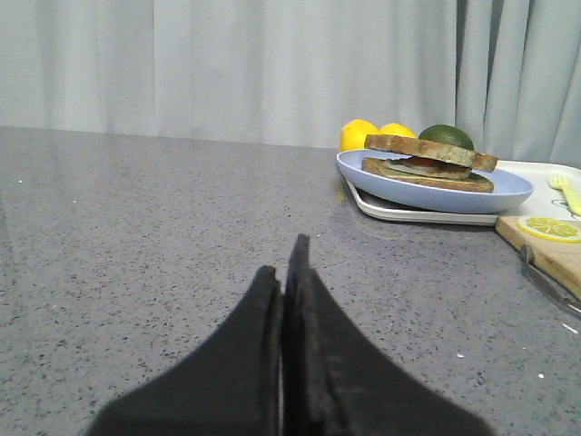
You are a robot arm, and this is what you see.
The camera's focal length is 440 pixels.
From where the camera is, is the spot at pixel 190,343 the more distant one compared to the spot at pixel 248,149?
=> nope
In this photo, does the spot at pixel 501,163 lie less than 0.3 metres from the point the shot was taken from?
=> nope
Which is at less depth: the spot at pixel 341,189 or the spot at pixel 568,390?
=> spot at pixel 568,390
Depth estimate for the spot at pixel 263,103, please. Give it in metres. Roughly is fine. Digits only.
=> 0.77
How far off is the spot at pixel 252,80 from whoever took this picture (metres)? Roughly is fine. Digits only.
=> 0.75
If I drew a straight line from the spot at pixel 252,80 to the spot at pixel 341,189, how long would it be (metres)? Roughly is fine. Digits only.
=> 0.29
